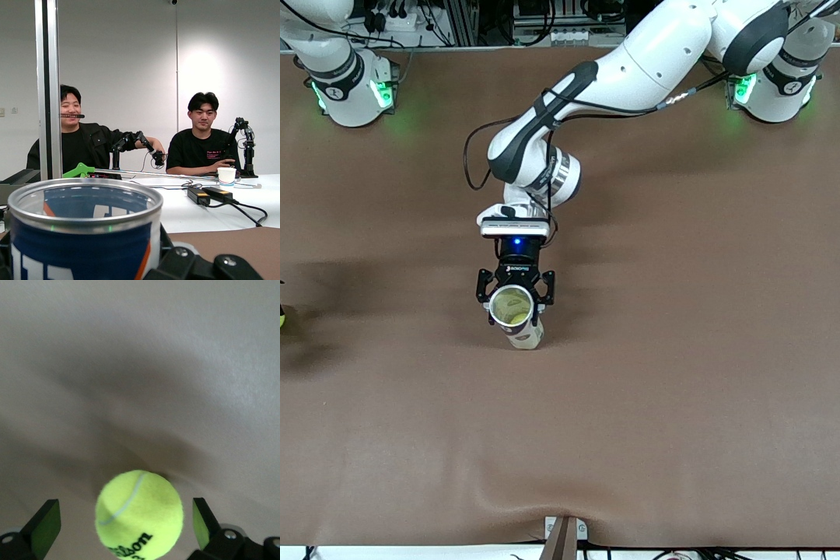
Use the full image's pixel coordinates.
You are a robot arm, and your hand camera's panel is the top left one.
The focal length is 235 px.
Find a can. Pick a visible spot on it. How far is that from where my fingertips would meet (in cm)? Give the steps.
Where the fingertips would meet: pixel (91, 236), depth ~ 16.4 cm
Can: pixel (86, 239), depth ~ 9.1 cm
Forward = object depth - fingertip depth = 9.1 - 16.4 = -7.3 cm
Right of the fingertips ~ 0.3 cm
Down from the fingertips ~ -2.6 cm
Distance = sqrt(forward**2 + right**2 + down**2) = sqrt((-7.3)**2 + 0.3**2 + (-2.6)**2) = 7.8 cm
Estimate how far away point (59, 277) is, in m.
0.092
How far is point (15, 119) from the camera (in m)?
3.305
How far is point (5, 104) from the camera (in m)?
3.283
